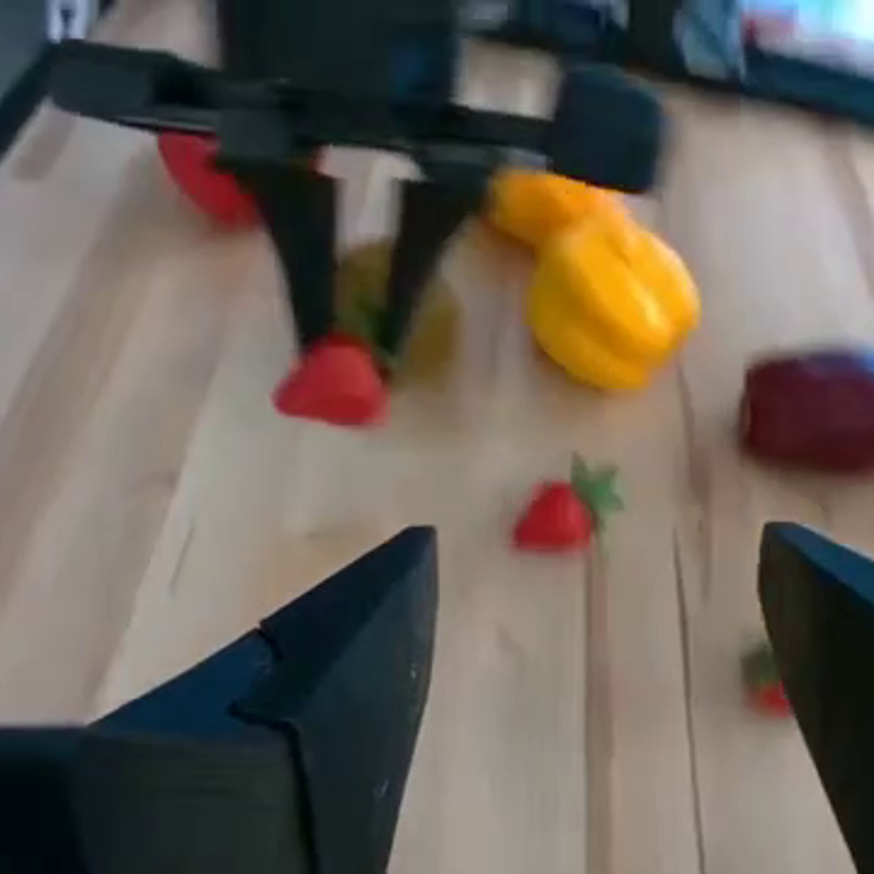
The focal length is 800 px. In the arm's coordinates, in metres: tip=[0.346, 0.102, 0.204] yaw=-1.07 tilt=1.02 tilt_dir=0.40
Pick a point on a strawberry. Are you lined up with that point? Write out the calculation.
Strawberry: at (571, 508)
Spot straight below the gripper: (477, 851)
Offset right in the image: about 0.032 m
Offset up in the image: about 0.129 m
Image right, in the arm's axes = (cos(yaw), sin(yaw)) = (cos(-1.07), sin(-1.07)) = (0.480, -0.877)
Image up, in the arm's axes = (-sin(yaw), cos(yaw)) = (0.877, 0.480)
Move = offset right * image right + offset up * image up = 0.032 * (0.480, -0.877) + 0.129 * (0.877, 0.480) = (0.128, 0.034) m
New position = tip + move = (0.346, 0.102) + (0.128, 0.034) = (0.474, 0.136) m
Length of the move = sqrt(0.128^2 + 0.034^2) = 0.132 m
Lined up (within 0.02 m)? 0.132 >= 0.02, so no
